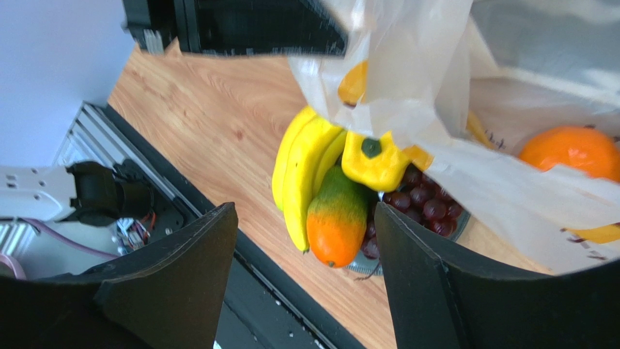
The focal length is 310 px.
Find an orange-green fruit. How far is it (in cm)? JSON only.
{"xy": [336, 218], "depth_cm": 30.6}
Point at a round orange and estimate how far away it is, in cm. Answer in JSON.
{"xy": [575, 149], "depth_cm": 27.1}
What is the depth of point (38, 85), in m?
0.598
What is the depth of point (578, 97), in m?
0.299
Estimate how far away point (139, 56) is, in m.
0.625
